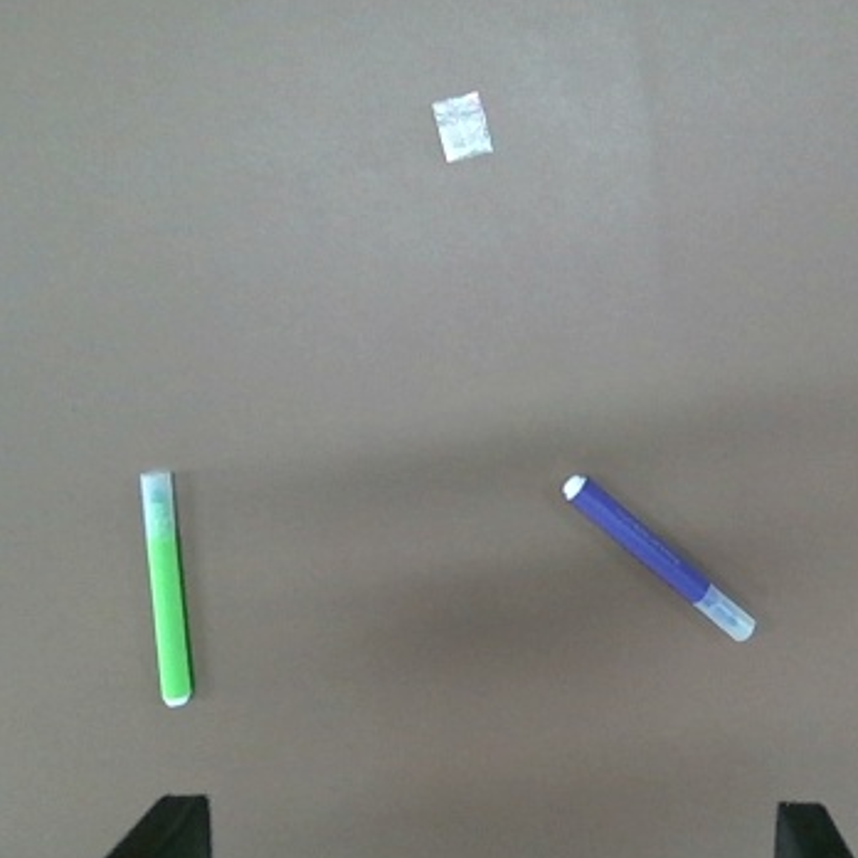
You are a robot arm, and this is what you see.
1. If I nudge the purple pen near (585, 494) away from the green pen near (173, 666), which way does it travel in the photo, left or right?
right
2. Does moving the green pen near (173, 666) to the image centre require decreasing its x-coordinate?
no
3. In pixel coordinates with the origin at the top-left and y increasing downward, which has the larger y value: the green pen near (173, 666) or the purple pen near (585, 494)?
the green pen
